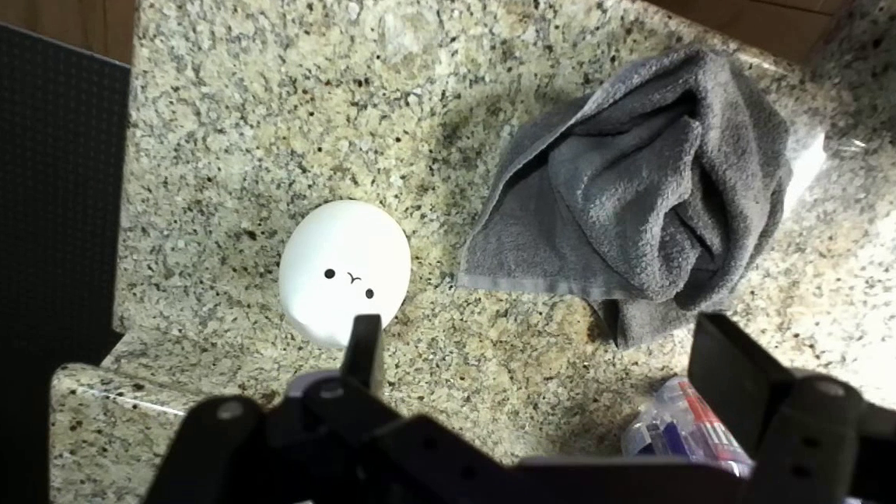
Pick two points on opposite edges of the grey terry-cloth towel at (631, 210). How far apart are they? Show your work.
Physical size ≈ 25.9 cm
Endpoints: (591, 304), (700, 49)
Size in the image = √((700 - 591)² + (304 - 49)²) = 277 px
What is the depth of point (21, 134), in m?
1.422
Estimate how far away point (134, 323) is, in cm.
64.6
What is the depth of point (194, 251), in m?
0.598
